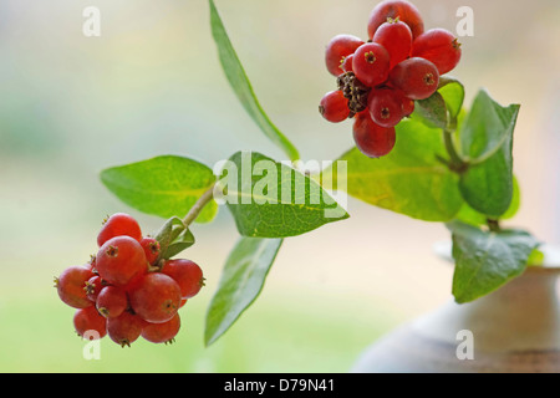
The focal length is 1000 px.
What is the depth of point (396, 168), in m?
0.209
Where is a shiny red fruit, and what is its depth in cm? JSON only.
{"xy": [372, 136], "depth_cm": 16.9}
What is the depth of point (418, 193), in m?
0.210
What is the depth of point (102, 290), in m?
0.158
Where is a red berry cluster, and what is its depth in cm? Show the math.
Pixel: (128, 286)
Edges: (55, 282), (199, 290)
Size in the image = √((199 - 55)² + (290 - 282)²) = 144 px
Physical size ≈ 2.3 cm
Distance = focal length · physical size / size in the image = 1000 · 2.3 / 144 = 16.0 cm
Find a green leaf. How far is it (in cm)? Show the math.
Pixel: (406, 175)
Edges: (327, 169), (457, 184)
Size in the image = √((457 - 327)² + (184 - 169)²) = 131 px
Physical size ≈ 2.7 cm
Distance = focal length · physical size / size in the image = 1000 · 2.7 / 131 = 20.6 cm
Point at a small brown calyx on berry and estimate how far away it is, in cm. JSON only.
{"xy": [354, 92], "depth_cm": 16.7}
